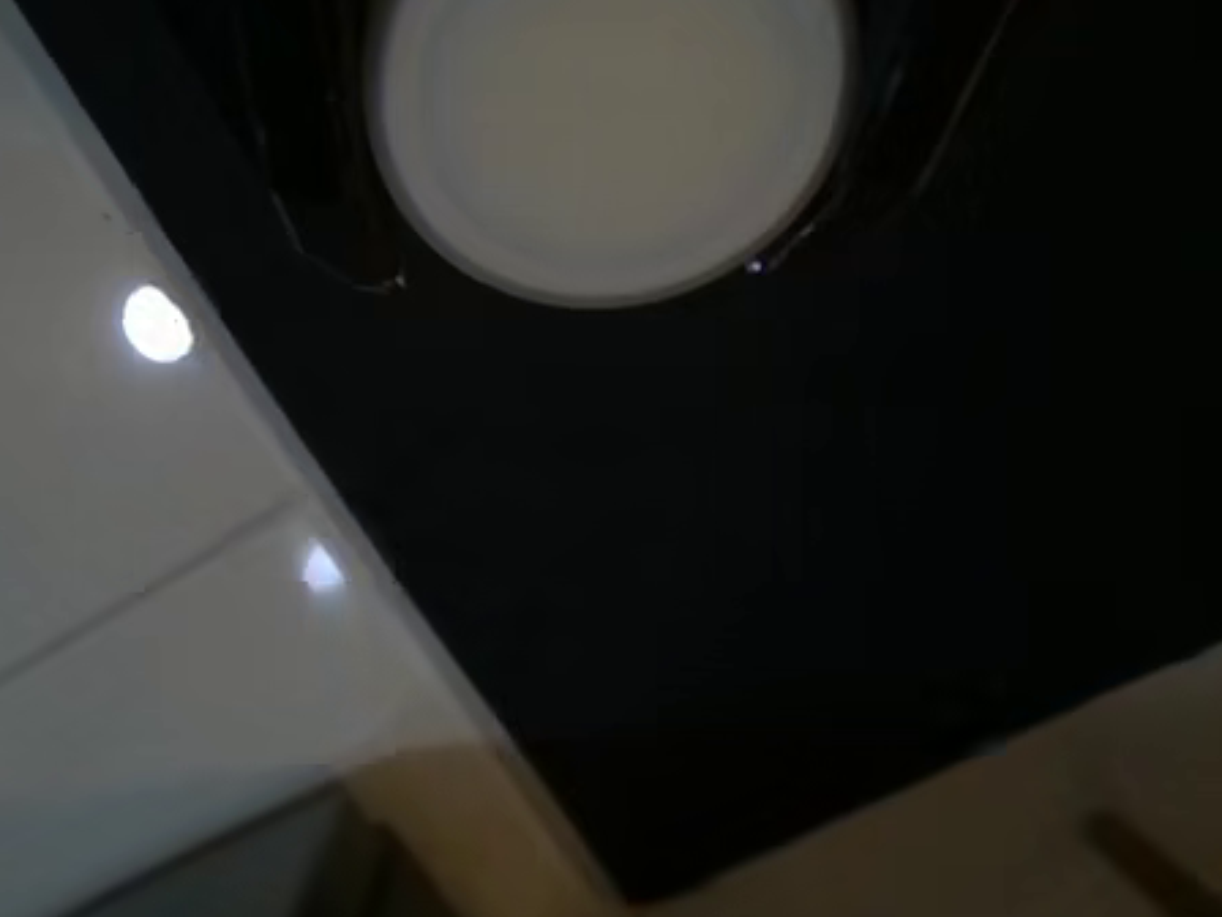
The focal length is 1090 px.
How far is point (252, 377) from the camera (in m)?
0.796
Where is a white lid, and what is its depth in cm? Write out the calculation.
Location: (612, 64)
Opposite edges: (380, 80), (846, 80)
Apparent size = 846 - 380 = 466 px
Physical size ~ 3.1 cm
Depth = focal length * physical size / apparent size = 1090 * 3.1 / 466 = 7.3 cm
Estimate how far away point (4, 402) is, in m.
0.821
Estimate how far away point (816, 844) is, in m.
0.855
